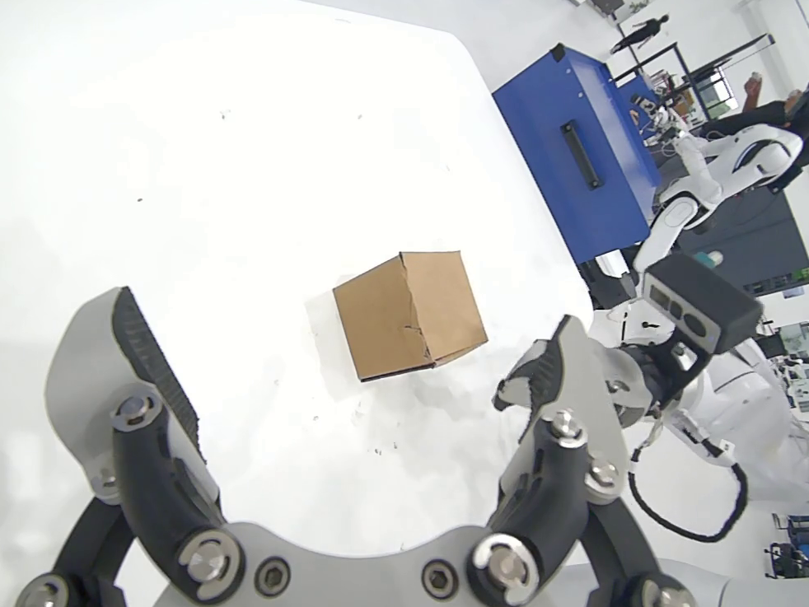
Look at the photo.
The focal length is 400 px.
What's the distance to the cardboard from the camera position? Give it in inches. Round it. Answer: 11 inches.
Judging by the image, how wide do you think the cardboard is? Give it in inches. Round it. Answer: 4 inches.
